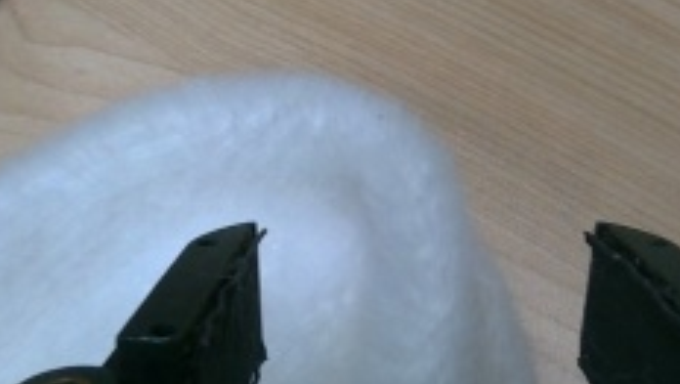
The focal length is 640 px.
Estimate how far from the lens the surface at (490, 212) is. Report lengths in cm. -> 16.0 centimeters
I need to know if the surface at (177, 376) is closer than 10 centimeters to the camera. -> yes
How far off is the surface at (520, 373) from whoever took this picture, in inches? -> 5.8 inches
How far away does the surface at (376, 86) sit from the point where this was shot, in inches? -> 6.9 inches
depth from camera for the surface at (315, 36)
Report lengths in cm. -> 18.1 centimeters
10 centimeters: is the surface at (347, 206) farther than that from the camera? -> yes
